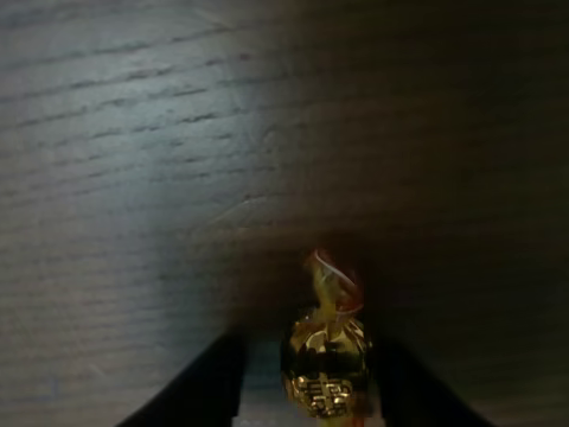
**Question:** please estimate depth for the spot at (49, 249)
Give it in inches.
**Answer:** 3.5 inches.

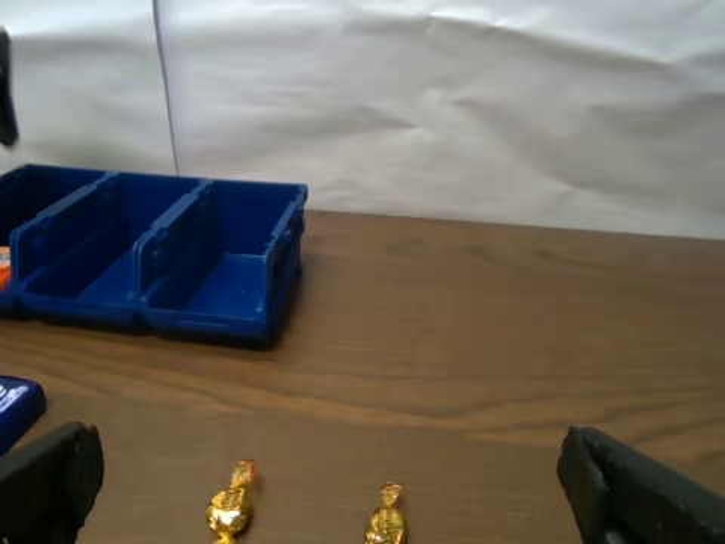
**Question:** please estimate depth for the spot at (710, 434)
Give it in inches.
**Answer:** 13.2 inches.

